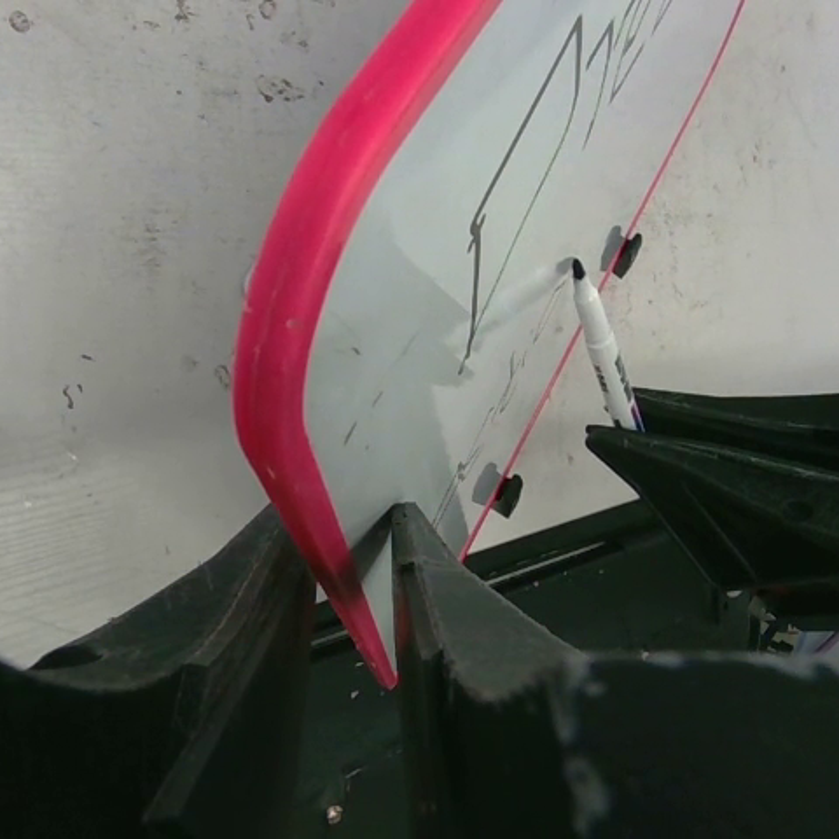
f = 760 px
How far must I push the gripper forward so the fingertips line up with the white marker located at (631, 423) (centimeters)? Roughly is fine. 10 centimeters
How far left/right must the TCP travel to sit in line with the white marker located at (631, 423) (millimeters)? Right: 102 millimeters
